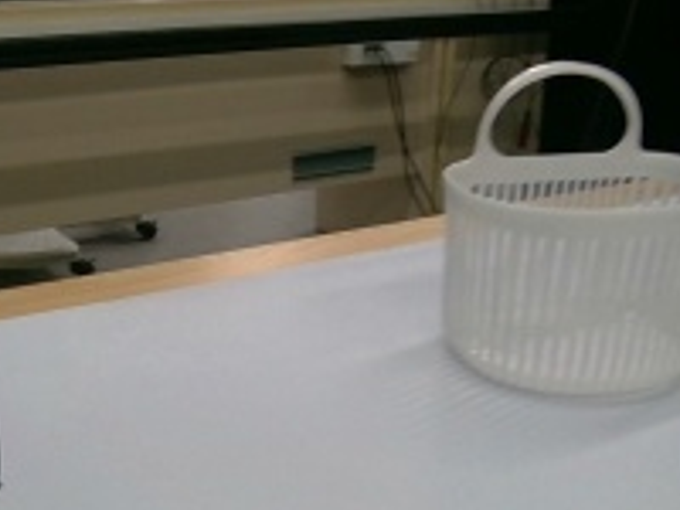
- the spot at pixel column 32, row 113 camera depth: 53.2 inches
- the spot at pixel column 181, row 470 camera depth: 11.7 inches
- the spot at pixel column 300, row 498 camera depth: 11.2 inches
